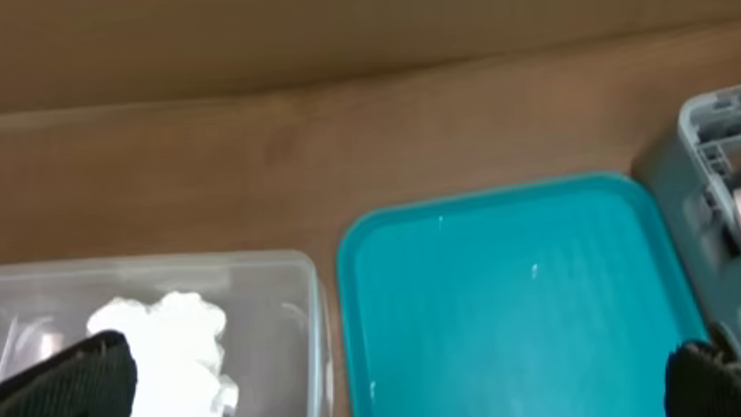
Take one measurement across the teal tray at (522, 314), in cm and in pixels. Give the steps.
Real span ≈ 30.5 cm
Edge pixels: (345, 344), (699, 317)
Apparent span = √((699 − 345)² + (344 − 317)²) = 355 px
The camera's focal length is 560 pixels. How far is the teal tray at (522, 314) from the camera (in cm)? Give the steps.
Depth = focal length × real span / apparent span = 560 × 30.5 / 355 = 48.1 cm
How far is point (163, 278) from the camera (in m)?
0.45
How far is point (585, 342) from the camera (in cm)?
48.2
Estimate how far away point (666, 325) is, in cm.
48.4
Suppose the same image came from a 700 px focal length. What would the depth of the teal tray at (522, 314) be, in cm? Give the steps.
Depth = focal length × real span / apparent span = 700 × 30.5 / 355 = 60.1 cm
